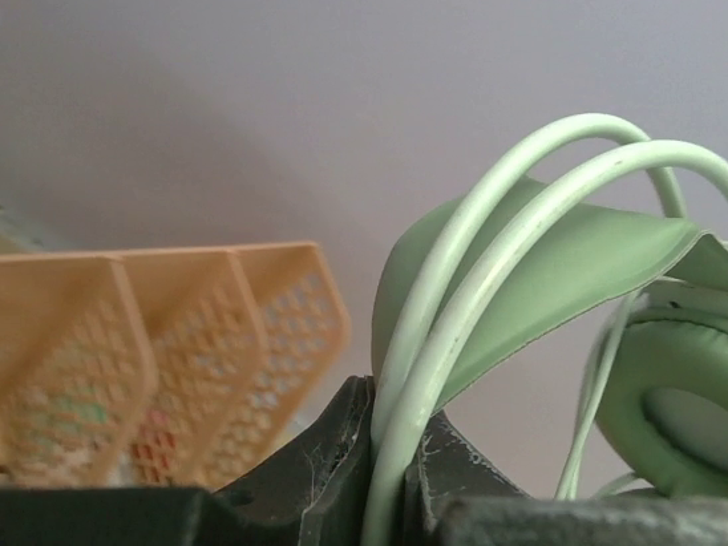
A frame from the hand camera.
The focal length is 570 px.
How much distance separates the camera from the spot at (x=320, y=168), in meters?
Somewhere near 0.470 m.
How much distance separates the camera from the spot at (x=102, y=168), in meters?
Somewhere near 0.533 m.
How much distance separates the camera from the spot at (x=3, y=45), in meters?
Somewhere near 0.477 m.
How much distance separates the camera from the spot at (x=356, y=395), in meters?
Somewhere near 0.121 m.
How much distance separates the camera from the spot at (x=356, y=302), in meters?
Somewhere near 0.557 m.
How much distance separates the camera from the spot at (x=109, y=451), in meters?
Somewhere near 0.378 m.
